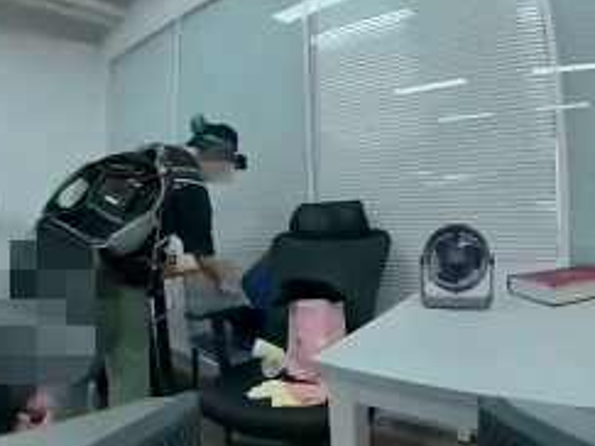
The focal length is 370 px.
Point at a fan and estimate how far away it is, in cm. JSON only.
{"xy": [454, 265], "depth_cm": 82.8}
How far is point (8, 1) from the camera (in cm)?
234.3
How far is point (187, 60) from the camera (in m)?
2.357
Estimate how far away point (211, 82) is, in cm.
222.7
